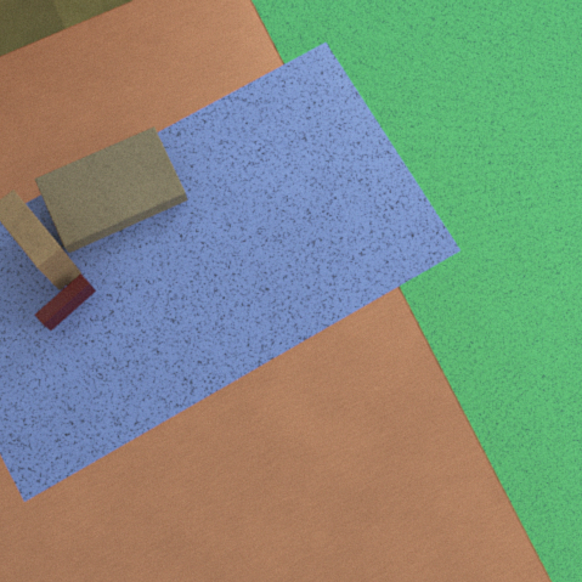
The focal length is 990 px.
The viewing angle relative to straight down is 13°.
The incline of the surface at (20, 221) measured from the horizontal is 0°.
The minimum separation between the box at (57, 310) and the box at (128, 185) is 3 cm.
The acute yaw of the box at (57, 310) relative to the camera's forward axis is 46°.
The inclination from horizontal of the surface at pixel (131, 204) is 0°.
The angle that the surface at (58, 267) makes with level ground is 90°.
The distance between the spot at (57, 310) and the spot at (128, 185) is 12 cm.
